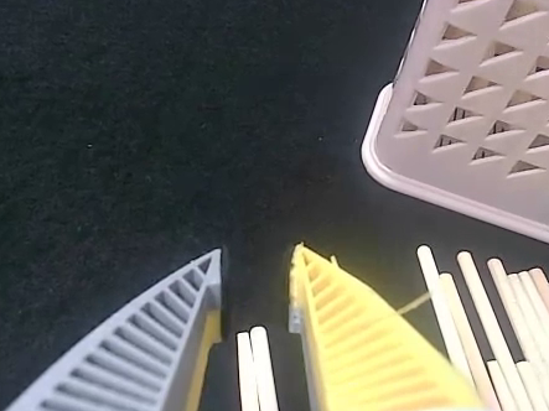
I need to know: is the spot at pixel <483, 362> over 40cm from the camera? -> Nope
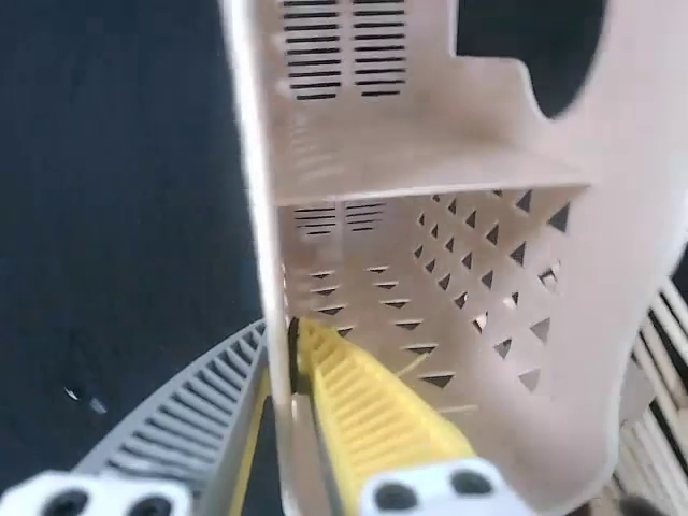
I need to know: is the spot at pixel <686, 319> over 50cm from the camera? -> Nope
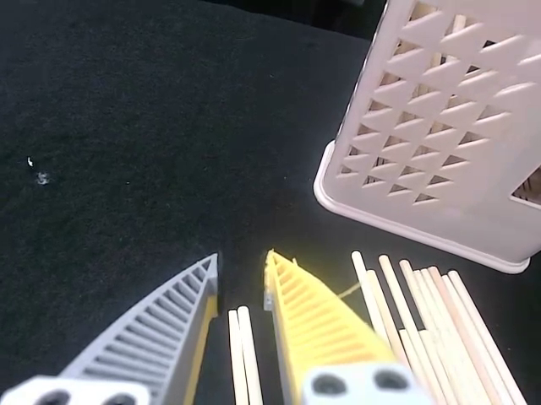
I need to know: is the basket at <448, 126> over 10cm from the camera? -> Yep
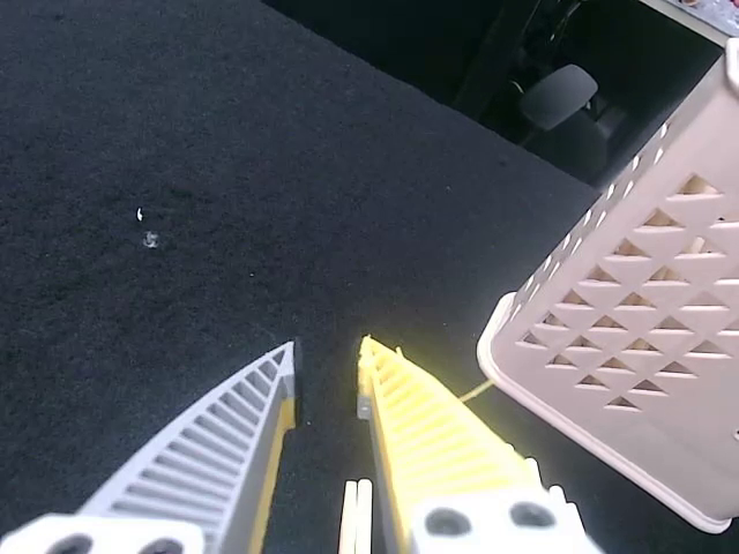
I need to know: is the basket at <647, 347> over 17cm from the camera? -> Yep
